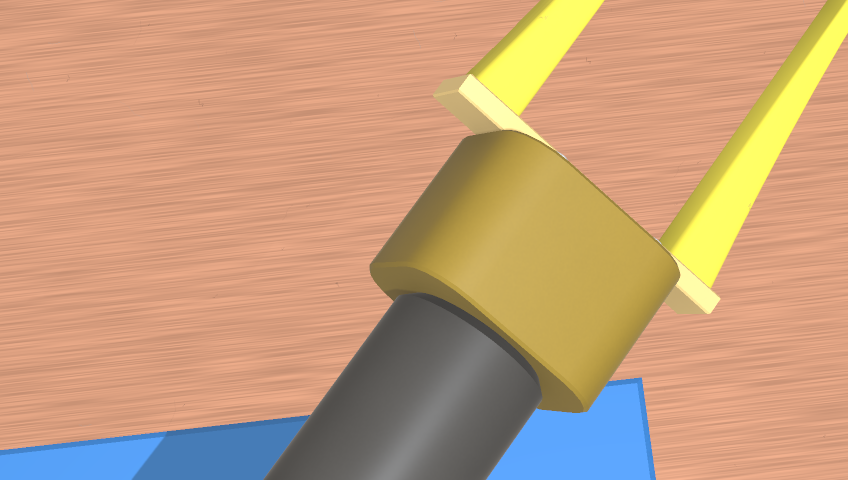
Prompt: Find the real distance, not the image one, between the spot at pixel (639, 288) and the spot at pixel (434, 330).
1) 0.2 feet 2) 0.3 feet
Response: 1) 0.2 feet

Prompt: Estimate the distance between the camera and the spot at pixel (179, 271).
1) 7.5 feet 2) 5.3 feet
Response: 2) 5.3 feet

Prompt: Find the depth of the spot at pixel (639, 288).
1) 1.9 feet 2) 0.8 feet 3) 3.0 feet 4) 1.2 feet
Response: 1) 1.9 feet

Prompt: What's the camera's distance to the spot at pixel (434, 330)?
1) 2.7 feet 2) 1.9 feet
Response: 2) 1.9 feet

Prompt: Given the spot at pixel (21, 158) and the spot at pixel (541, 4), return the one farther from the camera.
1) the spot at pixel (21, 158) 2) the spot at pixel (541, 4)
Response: 1) the spot at pixel (21, 158)

